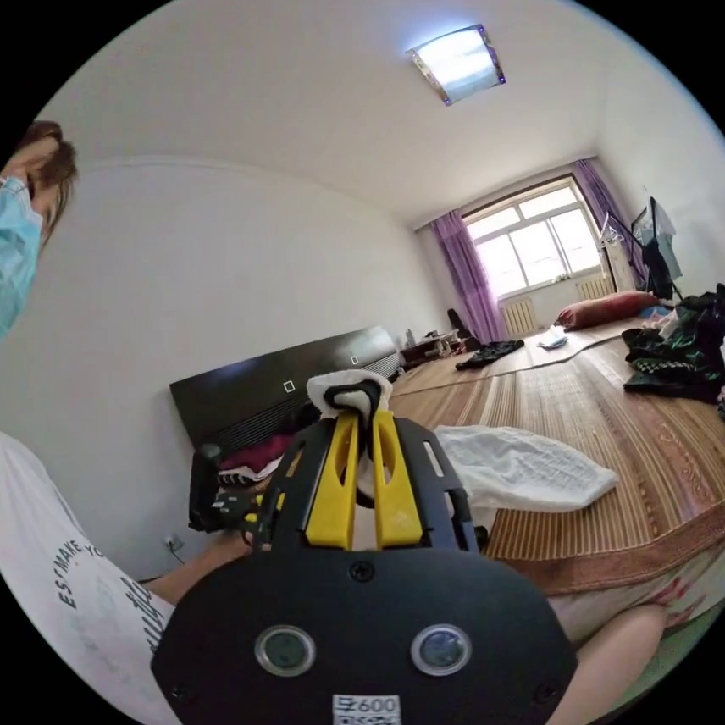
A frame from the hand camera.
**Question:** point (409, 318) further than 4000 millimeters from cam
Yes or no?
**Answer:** Yes

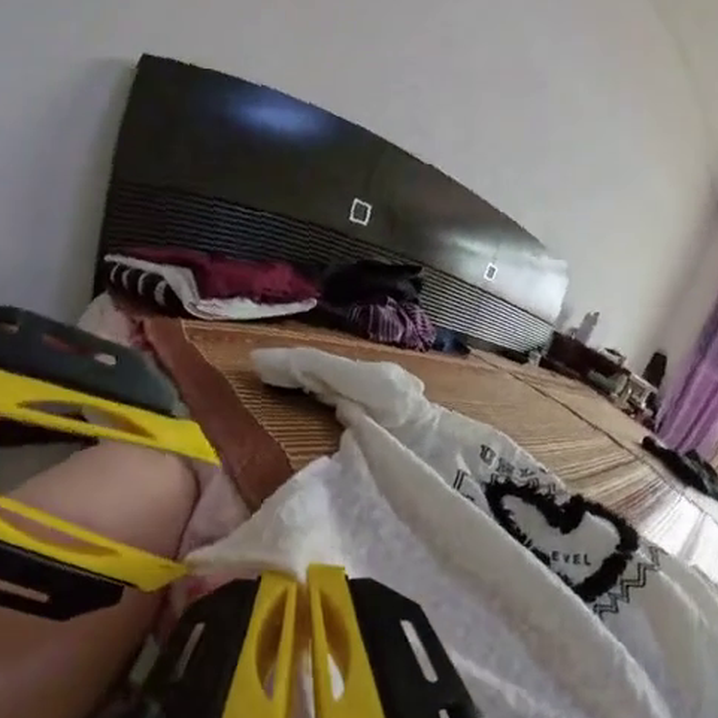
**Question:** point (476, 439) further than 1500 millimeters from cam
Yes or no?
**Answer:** No

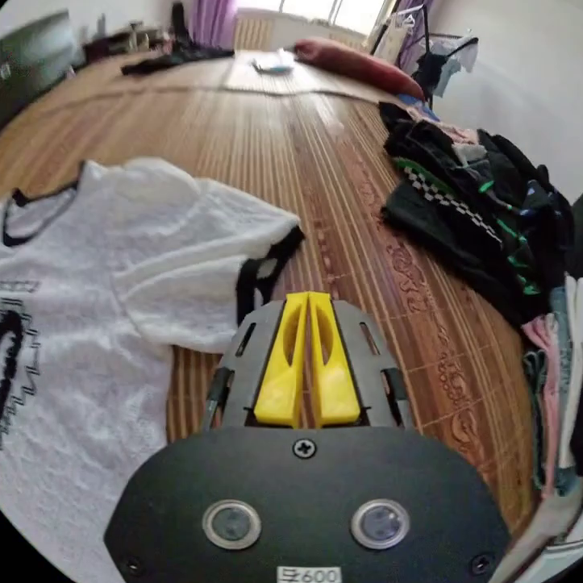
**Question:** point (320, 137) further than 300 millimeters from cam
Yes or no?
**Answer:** Yes

